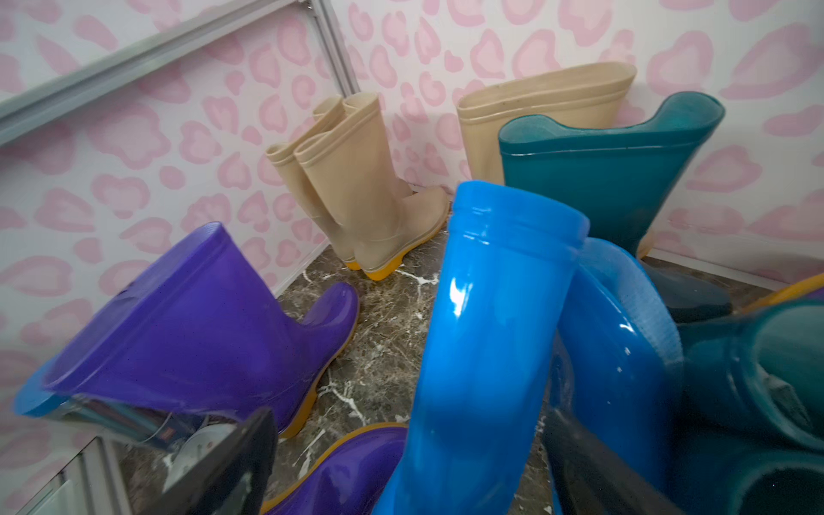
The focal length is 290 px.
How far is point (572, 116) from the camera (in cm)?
29.0
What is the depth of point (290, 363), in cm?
38.0
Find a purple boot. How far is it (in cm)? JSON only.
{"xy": [193, 344], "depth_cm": 28.0}
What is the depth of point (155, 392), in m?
0.266
